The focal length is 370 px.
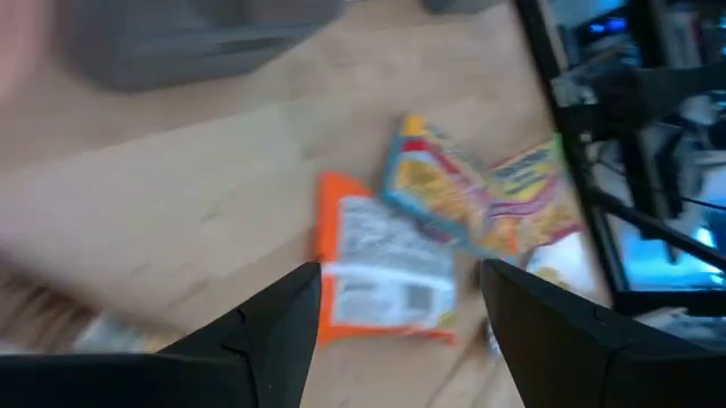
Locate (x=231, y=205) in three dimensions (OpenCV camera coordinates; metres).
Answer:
(-0.085, -0.001, 0.234)

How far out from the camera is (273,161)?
10.22 inches

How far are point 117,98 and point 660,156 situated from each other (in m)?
1.067

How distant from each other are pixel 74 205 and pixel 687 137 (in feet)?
4.288

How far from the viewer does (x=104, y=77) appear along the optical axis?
0.194 m

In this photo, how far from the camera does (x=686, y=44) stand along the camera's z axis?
0.919 meters

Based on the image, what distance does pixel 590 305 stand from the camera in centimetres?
7.4

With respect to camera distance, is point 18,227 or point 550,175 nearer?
point 18,227

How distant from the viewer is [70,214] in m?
0.178

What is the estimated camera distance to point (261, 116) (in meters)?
0.258

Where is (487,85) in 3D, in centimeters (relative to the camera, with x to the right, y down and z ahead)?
(16.5, -16.7, 49.9)

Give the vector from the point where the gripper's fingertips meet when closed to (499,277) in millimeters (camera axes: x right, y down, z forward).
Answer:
(25, -1, -15)

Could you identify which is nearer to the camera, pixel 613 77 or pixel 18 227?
pixel 18 227

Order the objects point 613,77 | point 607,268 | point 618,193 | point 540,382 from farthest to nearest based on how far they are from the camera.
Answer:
point 618,193, point 607,268, point 613,77, point 540,382

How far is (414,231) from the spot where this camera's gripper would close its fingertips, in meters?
0.190

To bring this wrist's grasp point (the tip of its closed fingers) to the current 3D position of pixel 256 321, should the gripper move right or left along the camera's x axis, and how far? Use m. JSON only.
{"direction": "left", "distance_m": 0.030}

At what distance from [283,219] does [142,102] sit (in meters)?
0.109

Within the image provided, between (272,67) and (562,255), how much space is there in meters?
0.519

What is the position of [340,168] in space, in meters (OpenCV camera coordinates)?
(-0.020, -0.032, 0.300)

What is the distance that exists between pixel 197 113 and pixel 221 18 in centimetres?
7.3

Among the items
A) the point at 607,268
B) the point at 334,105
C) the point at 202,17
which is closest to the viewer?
the point at 202,17

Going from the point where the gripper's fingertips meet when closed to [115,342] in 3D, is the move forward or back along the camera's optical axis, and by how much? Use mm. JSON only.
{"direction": "forward", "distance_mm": 54}

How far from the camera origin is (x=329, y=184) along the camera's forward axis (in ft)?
0.918

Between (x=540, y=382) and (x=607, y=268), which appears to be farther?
(x=607, y=268)

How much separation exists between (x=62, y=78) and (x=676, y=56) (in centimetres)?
113.0

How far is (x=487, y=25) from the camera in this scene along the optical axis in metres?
0.530

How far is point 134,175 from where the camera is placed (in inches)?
7.86
